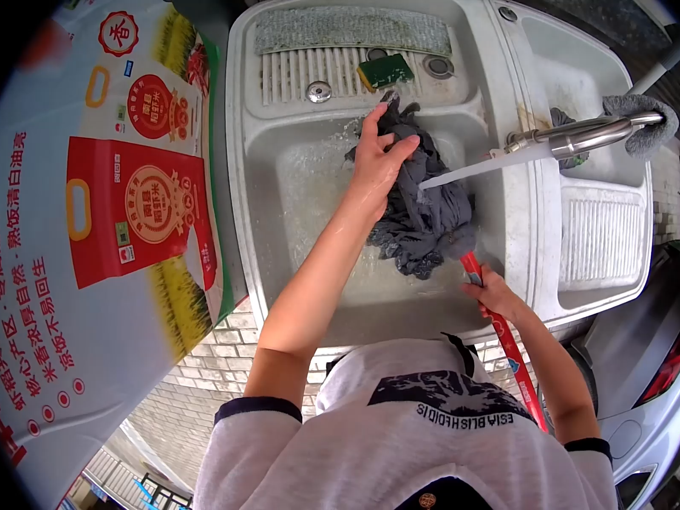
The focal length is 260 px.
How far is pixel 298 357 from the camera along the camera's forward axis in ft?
0.956

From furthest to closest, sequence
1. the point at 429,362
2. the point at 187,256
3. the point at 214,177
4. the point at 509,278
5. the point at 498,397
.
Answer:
the point at 509,278 → the point at 214,177 → the point at 429,362 → the point at 187,256 → the point at 498,397

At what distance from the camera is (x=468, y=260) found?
433 millimetres

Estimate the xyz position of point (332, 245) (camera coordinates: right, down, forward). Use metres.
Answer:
(-0.008, -0.010, 0.282)

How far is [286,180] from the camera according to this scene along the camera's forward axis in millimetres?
579

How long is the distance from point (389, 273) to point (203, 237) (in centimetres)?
43.7

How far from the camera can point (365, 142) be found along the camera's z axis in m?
0.280

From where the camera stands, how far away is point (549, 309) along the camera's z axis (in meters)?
0.432

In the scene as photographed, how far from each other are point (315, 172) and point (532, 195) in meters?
0.472

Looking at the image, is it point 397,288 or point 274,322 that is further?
point 397,288

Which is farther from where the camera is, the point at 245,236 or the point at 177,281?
the point at 245,236

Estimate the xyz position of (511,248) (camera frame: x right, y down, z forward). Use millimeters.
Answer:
(324, -16, 422)

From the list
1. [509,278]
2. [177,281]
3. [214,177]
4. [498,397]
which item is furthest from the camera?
[509,278]

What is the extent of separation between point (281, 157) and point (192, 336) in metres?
0.424

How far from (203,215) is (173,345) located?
0.188m

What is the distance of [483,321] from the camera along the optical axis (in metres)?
0.467

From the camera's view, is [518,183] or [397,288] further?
[397,288]

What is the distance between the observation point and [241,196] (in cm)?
43.5

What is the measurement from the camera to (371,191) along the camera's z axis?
26.3 centimetres

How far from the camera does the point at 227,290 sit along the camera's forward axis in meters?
0.396

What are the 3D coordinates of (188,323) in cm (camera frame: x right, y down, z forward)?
(-19.4, 8.3, 28.4)

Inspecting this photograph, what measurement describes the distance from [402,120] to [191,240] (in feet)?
1.238

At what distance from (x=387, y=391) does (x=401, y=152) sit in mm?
246
